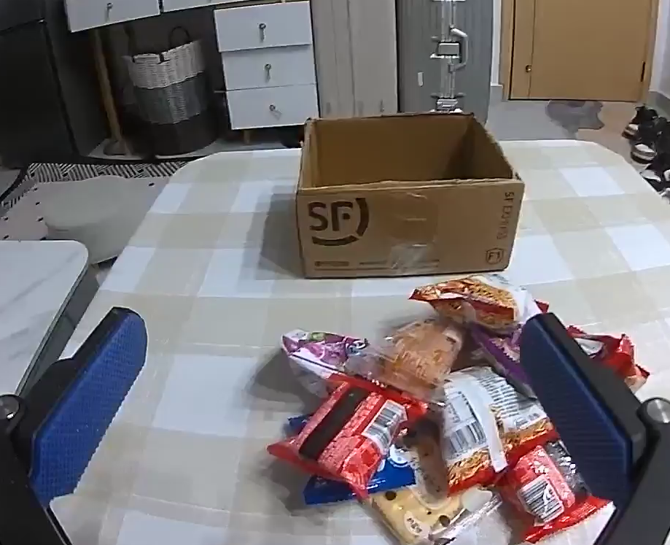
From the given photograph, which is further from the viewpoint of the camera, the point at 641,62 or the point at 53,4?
the point at 641,62

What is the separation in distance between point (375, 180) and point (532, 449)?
41.5cm

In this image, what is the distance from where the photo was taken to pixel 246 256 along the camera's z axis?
50.9 centimetres

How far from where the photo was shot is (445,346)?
0.313m

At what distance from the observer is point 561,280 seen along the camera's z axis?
445mm

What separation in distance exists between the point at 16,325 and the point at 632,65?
3140 mm

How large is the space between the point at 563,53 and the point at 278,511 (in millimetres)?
2678

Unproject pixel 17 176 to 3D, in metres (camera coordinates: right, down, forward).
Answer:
(-1.698, -0.421, 1.920)

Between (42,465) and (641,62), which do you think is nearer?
(42,465)

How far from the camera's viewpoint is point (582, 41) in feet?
6.805

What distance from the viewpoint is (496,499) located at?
26.7 centimetres

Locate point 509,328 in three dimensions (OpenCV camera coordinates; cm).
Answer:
(13.2, 4.7, 32.3)

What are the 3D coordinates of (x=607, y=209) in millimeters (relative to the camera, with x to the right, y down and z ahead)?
(380, -71, 539)

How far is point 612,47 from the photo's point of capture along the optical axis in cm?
208.6

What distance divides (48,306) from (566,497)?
67.8cm

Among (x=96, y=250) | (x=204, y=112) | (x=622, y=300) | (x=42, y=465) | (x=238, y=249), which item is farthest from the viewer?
(x=204, y=112)

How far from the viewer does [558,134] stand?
76.87 inches

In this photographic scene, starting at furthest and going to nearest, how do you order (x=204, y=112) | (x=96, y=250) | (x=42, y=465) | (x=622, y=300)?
(x=204, y=112) → (x=96, y=250) → (x=622, y=300) → (x=42, y=465)

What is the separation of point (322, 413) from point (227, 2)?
170.9 centimetres

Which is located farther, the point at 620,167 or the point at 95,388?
the point at 620,167

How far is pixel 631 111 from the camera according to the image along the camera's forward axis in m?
2.161

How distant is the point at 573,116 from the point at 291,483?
2480 millimetres

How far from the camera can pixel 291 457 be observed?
26.9 cm
